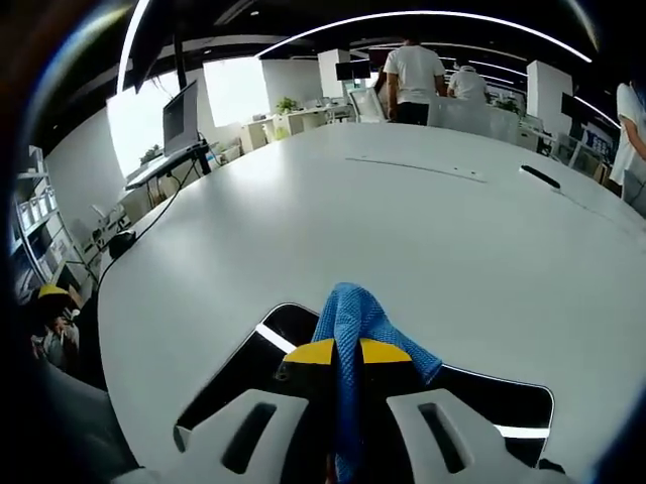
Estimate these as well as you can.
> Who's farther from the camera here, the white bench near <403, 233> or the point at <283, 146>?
The point at <283, 146> is the more distant one.
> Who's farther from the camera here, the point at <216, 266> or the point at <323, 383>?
The point at <216, 266> is the more distant one.
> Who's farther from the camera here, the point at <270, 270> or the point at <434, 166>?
The point at <434, 166> is the more distant one.
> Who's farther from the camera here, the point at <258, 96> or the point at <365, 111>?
The point at <258, 96> is the more distant one.
